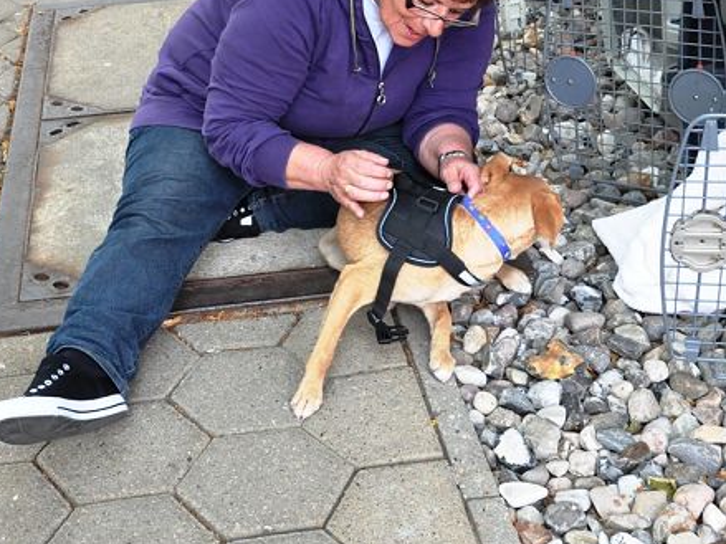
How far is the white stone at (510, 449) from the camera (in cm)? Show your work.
Opposite edges: (505, 430), (526, 469)
Actual size ~ 9.6 cm
Apparent size = sqrt((526 - 505)**2 + (469 - 430)**2) = 44 px
Focal length ~ 1040 px
Distance from the camera = focal length * actual size / apparent size = 1040 * 9.6 / 44 = 226.9 cm
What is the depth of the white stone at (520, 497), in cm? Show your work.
Opposite edges: (502, 498), (547, 488)
Actual size ~ 9.6 cm
Apparent size = sqrt((547 - 502)**2 + (498 - 488)**2) = 46 px
Distance from the camera = focal length * actual size / apparent size = 1040 * 9.6 / 46 = 217.0 cm
